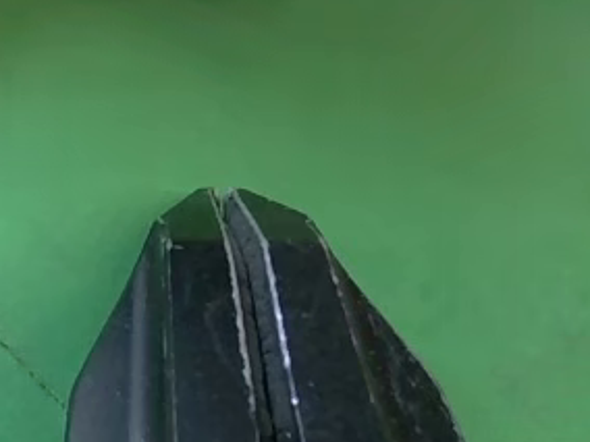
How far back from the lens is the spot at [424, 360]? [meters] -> About 0.099 m.
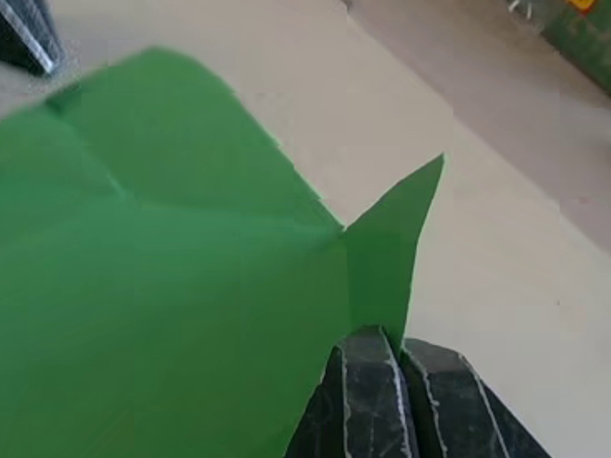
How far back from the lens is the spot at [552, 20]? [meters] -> About 0.393 m.
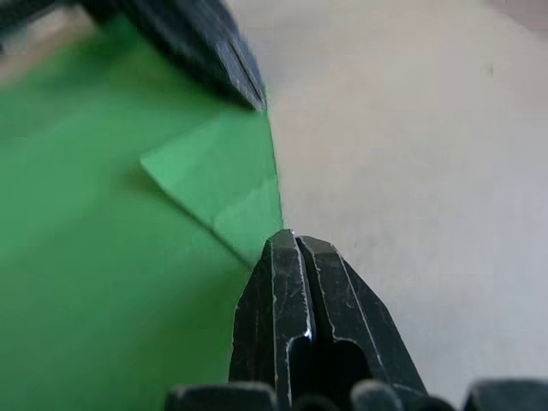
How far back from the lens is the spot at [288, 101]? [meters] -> About 0.138 m.
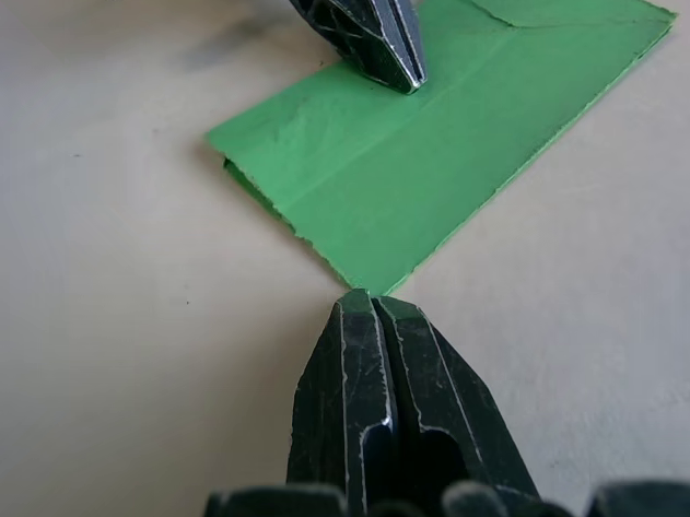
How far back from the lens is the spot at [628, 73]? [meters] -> About 0.138 m.
